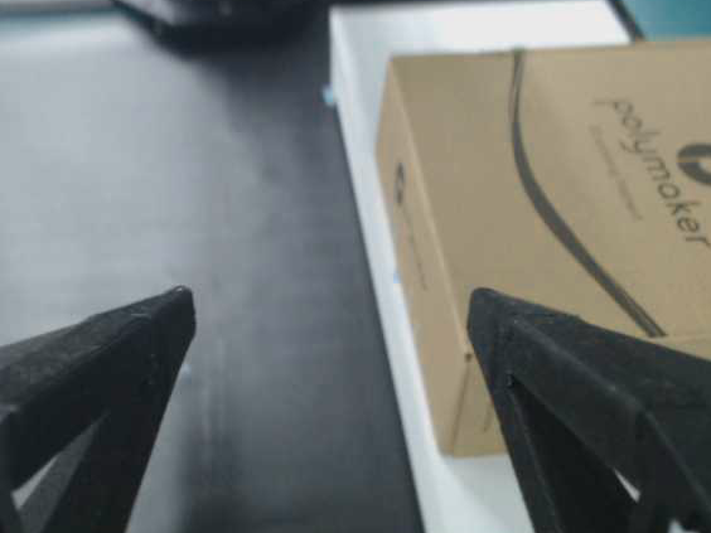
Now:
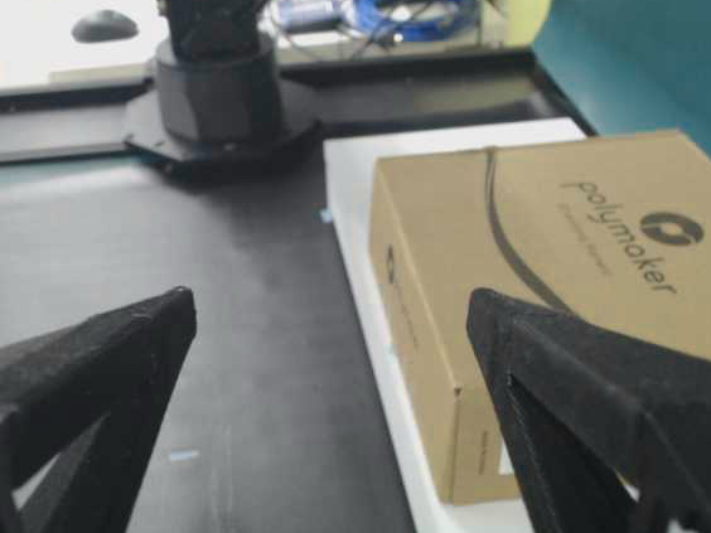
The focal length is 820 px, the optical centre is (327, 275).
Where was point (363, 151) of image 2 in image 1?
[373, 27]
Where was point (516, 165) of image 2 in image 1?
[545, 73]
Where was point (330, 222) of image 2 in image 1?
[334, 105]
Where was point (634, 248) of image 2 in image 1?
[669, 188]
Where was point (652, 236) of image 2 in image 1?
[689, 173]
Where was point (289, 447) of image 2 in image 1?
[283, 366]
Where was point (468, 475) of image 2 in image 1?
[470, 431]
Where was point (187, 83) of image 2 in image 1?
out of view
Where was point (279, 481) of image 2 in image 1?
[271, 404]
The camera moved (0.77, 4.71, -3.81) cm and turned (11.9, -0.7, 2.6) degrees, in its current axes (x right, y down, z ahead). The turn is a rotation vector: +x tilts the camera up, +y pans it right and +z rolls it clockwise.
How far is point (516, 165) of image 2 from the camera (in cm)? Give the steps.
Match in image 1: (545, 73)
Lens distortion: small
Corrected for the turn = (545, 73) rotated by (-11.9, 0.7, -2.6) degrees = (544, 237)
Parallax in y = 237 - 165 = 72 px
Pixels from centre = 237 - 275 = -38 px
Depth = (focal length * move down - pixels from centre * move ahead) / parallax = (820 * 4.71 - (-38) * (-3.81)) / 72 = (3862.2 - 144.78) / 72 = 3717.42 / 72 = 51.6 cm
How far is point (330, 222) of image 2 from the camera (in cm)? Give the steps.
Match in image 1: (334, 105)
Lens distortion: small
Corrected for the turn = (334, 105) rotated by (-11.9, 0.7, -2.6) degrees = (340, 277)
Parallax in y = 277 - 222 = 55 px
Pixels from centre = 277 - 275 = 2 px
Depth = (focal length * move down - pixels from centre * move ahead) / parallax = (820 * 4.71 - 2 * (-3.81)) / 55 = (3862.2 - (-7.62)) / 55 = 3869.82 / 55 = 70.4 cm
